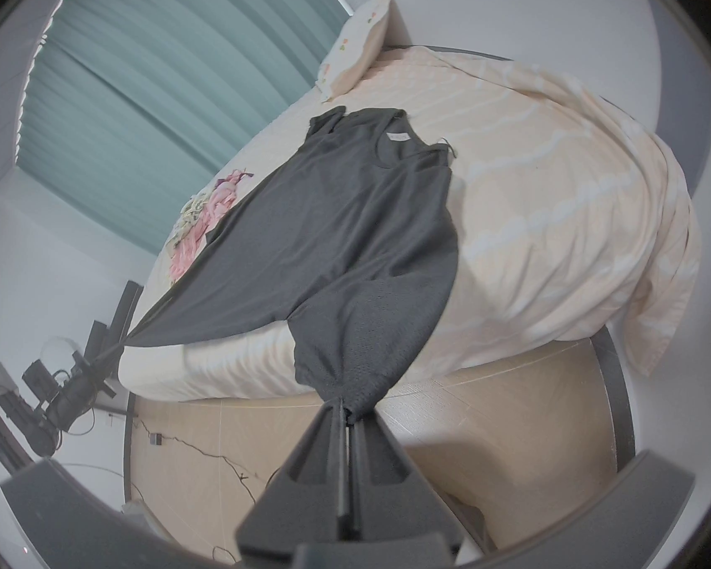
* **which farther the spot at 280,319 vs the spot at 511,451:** the spot at 511,451
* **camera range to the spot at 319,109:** 0.593 m
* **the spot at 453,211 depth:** 0.184 m
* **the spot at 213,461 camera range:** 0.719 m
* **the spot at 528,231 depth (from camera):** 0.145 m
